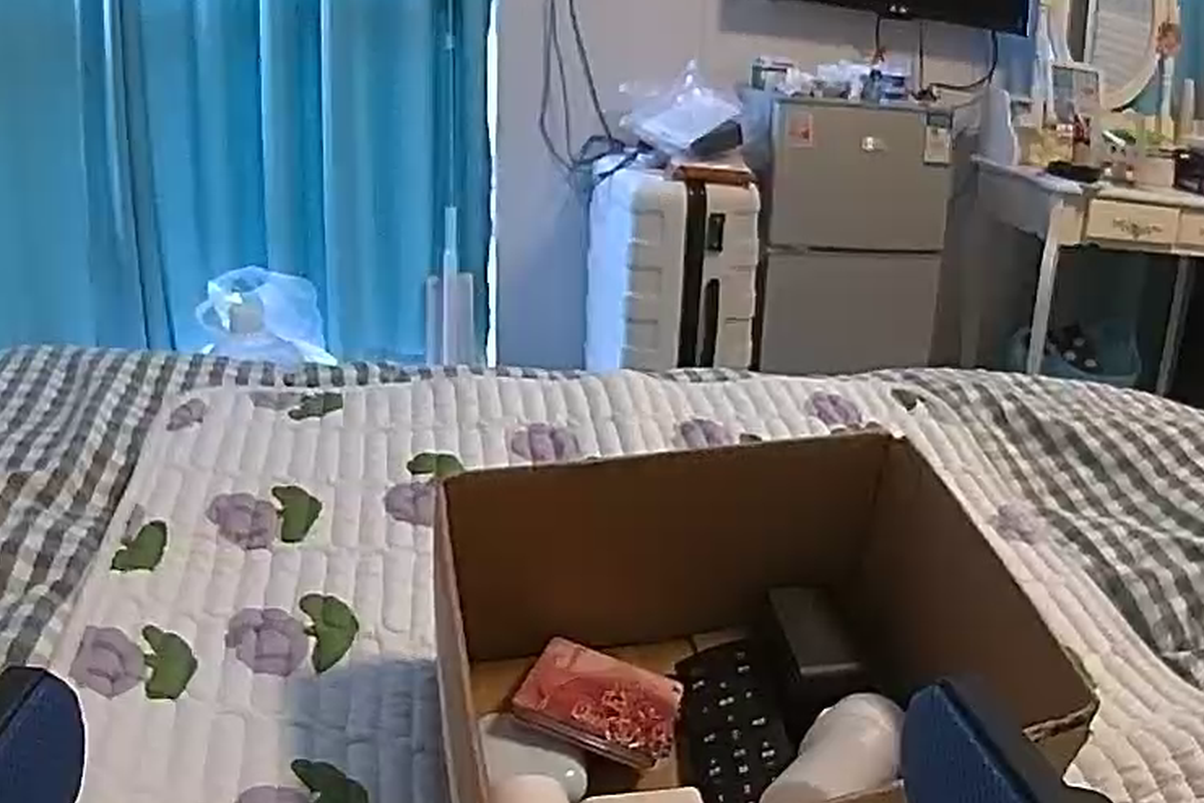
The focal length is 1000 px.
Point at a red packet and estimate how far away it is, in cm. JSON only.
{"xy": [598, 701], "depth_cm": 40.4}
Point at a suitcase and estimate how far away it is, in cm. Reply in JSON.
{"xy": [676, 275], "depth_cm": 180.6}
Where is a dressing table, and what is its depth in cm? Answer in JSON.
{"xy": [1147, 226], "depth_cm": 174.1}
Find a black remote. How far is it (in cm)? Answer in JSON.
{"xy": [733, 725], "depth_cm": 40.3}
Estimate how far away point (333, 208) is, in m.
2.120
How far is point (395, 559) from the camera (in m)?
0.512
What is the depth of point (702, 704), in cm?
41.9
